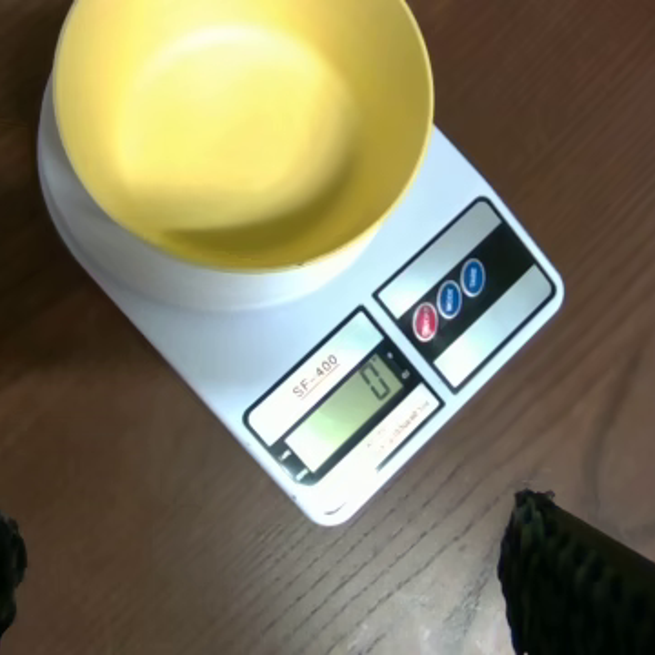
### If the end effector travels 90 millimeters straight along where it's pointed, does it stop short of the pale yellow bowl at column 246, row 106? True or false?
true

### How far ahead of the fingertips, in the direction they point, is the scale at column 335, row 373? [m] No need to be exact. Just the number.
0.14

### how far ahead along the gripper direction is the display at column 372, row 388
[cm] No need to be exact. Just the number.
14

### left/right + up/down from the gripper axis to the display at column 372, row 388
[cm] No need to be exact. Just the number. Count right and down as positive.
(4, 6)

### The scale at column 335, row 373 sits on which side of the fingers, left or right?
right

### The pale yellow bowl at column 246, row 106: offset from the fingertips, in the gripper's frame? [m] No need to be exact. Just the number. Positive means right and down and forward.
(-0.01, -0.05, 0.17)

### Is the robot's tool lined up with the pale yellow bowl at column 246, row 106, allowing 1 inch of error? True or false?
false

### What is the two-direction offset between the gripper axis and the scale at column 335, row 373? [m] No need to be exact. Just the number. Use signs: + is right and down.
(0.03, 0.05)

